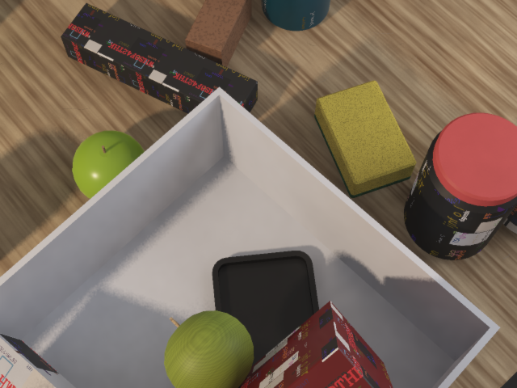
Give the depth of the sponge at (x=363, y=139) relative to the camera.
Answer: approximately 0.775 meters
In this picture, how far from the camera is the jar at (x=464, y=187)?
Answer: approximately 0.642 meters
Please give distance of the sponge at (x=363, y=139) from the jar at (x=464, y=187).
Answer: approximately 0.154 meters
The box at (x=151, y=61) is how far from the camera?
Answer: approximately 0.805 meters
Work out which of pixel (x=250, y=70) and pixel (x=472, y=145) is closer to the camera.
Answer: pixel (x=472, y=145)
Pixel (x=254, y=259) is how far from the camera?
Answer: approximately 0.749 meters
